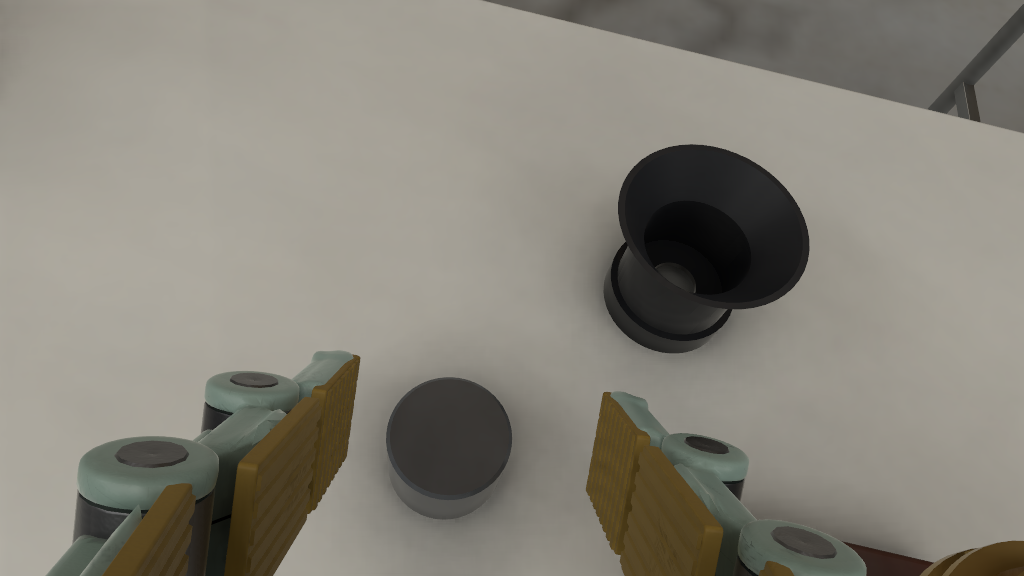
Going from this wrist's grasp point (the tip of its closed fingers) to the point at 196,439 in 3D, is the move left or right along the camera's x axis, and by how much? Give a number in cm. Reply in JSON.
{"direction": "left", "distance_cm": 5.7}

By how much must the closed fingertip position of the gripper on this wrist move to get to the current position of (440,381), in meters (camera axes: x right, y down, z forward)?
(-0.019, -0.006, 0.094)

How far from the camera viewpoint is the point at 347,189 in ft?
1.236

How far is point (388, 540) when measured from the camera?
295 millimetres

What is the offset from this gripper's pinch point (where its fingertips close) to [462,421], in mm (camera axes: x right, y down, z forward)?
(-10, 9, 88)

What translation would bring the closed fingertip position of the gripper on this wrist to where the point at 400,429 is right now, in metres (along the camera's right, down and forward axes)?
(-0.033, 0.011, 0.083)

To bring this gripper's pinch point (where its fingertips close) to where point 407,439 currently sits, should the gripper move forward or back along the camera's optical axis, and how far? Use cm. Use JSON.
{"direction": "forward", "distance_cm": 8.1}

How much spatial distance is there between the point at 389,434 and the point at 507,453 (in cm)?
4.7

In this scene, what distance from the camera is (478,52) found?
1.438ft

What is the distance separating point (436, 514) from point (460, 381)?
0.183 feet

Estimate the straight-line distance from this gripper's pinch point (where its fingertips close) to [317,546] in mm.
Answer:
133

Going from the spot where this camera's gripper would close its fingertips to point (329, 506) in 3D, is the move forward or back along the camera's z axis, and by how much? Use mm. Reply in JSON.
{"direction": "forward", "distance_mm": 104}

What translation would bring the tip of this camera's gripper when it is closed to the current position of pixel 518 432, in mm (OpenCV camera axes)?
(13, 22, 130)

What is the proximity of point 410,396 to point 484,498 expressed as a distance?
2.09 inches

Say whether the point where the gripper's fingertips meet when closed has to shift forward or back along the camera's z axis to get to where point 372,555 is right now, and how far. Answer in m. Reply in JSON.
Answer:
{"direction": "forward", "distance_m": 0.097}

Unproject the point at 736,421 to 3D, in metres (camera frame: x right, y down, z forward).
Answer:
(0.108, 0.064, 0.342)

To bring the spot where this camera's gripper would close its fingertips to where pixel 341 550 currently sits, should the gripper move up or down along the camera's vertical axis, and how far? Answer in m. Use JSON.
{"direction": "down", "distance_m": 0.063}

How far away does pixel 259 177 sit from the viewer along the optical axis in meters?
0.373

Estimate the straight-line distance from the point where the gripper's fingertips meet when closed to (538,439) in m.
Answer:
0.134

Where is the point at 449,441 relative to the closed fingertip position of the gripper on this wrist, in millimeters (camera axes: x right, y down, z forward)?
(-14, 16, 83)
